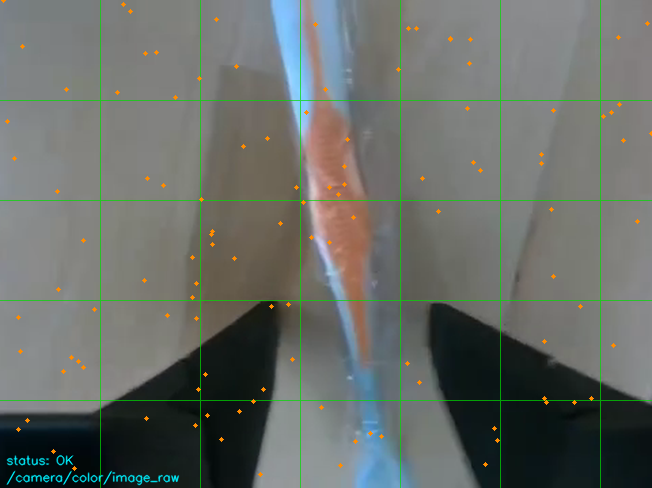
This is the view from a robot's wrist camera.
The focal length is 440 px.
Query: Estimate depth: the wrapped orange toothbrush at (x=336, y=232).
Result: 9.3 cm
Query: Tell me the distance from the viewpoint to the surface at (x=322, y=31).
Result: 9.4 cm
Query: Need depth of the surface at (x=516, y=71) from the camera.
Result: 10.3 cm
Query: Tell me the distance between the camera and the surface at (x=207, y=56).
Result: 9.3 cm
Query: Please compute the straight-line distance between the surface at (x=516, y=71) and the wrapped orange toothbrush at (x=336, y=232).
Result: 5.8 cm
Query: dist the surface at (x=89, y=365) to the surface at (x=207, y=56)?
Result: 7.5 cm
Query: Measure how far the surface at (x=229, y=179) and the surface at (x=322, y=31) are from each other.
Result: 3.7 cm
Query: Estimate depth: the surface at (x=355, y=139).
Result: 10.0 cm
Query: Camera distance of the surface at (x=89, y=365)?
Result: 10.0 cm
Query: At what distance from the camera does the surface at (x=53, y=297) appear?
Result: 9.6 cm
